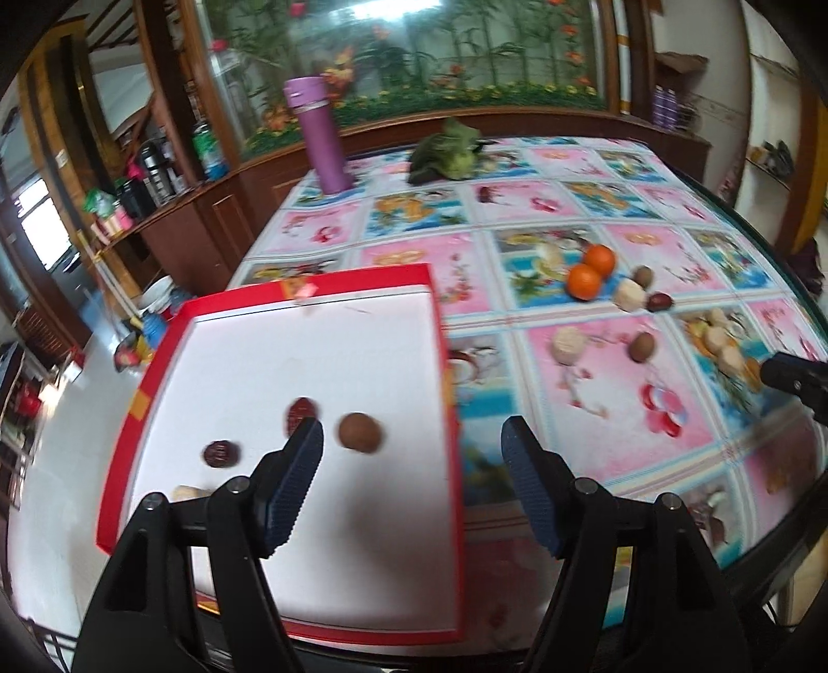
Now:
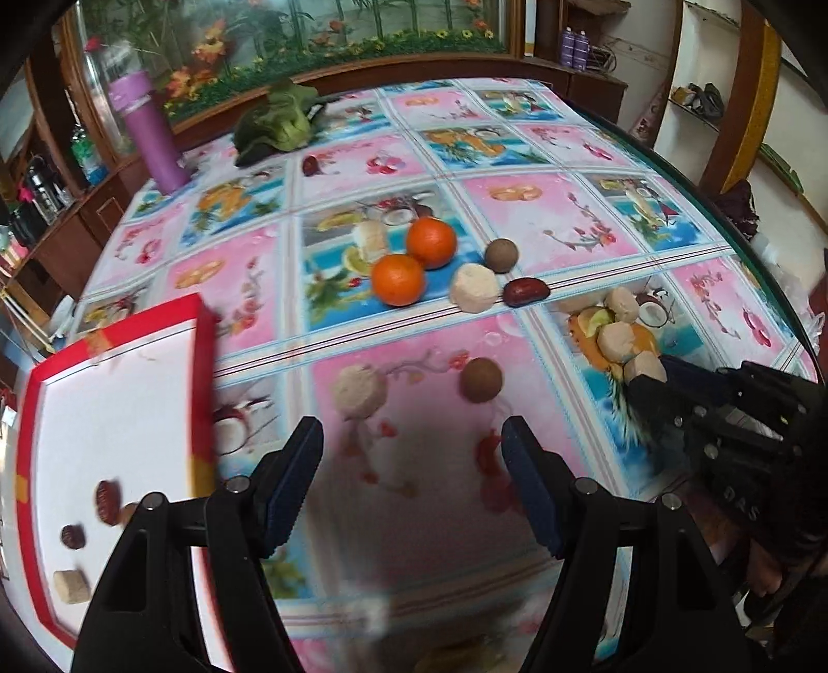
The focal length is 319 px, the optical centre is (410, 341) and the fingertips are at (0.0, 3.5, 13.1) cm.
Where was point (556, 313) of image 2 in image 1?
[677, 319]
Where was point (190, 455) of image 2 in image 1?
[439, 379]
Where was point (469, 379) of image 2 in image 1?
[634, 349]
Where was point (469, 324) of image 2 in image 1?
[627, 318]
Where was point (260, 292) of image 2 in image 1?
[469, 278]
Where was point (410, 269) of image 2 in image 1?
[594, 277]
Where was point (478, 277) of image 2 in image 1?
[634, 288]
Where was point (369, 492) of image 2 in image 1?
[577, 412]
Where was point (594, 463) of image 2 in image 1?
[708, 412]
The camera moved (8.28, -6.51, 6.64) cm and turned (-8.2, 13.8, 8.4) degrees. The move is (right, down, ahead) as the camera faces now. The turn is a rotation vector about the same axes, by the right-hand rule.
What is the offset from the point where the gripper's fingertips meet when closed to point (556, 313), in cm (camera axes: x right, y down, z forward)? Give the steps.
Match in image 1: (677, 319)
Lens distortion: too large to triangulate
Depth by eye ≈ 18.3 cm
Right of the camera ≈ 9.0 cm
Down from the camera ≈ -1.7 cm
From the fingertips = (right, down, depth) - fingertips = (9.0, -1.7, 18.3) - (0.0, 3.5, 13.1) = (9.0, -5.2, 5.2) cm
Between the fingers? no
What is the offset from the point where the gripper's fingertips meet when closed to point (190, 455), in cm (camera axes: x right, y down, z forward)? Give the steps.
Match in image 1: (439, 379)
Lens distortion: too large to triangulate
Depth by eye ≈ 11.9 cm
Right of the camera ≈ -10.6 cm
Down from the camera ≈ 5.5 cm
From the fingertips = (right, down, depth) - fingertips = (-10.6, 5.5, 11.9) - (0.0, 3.5, 13.1) = (-10.6, 2.0, -1.2) cm
Between the fingers? no
